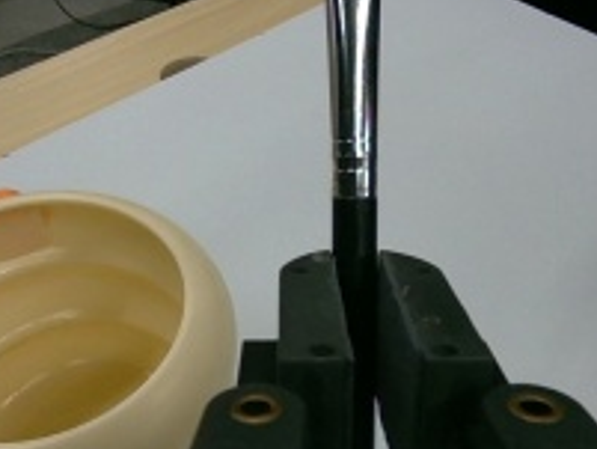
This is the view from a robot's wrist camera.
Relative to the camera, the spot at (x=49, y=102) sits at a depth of 16.7 inches.
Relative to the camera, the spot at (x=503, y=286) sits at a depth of 12.5 inches.
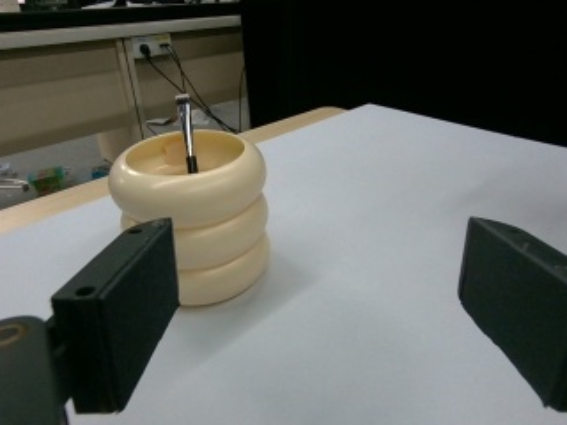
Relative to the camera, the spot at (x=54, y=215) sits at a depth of 16.7 inches.
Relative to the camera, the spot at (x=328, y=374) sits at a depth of 8.7 inches.
